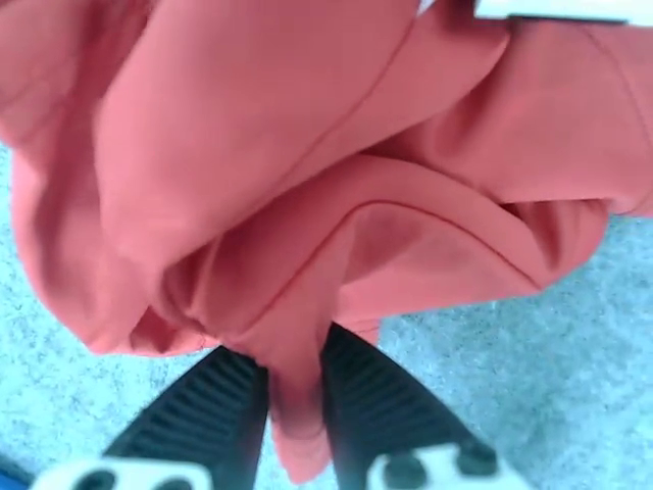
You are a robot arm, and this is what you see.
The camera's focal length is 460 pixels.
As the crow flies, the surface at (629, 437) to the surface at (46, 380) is 0.257 metres.
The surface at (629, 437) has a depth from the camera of 0.195 metres.
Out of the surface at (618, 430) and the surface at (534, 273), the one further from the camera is the surface at (618, 430).
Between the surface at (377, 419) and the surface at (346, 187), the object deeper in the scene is the surface at (346, 187).
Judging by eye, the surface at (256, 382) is 0.103 metres from the camera.
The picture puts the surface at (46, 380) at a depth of 0.209 metres.
